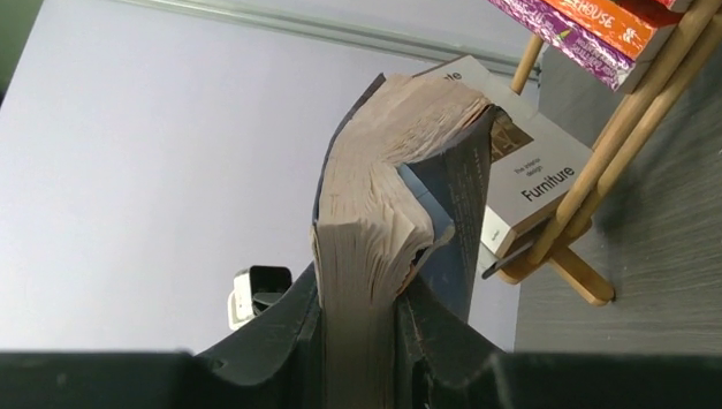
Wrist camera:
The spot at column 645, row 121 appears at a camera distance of 16.7 inches.
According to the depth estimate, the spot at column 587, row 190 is 16.7 inches from the camera.
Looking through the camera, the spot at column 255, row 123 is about 35.0 inches away.
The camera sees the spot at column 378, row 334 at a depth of 4.5 inches.
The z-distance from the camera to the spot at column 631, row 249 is 19.2 inches.
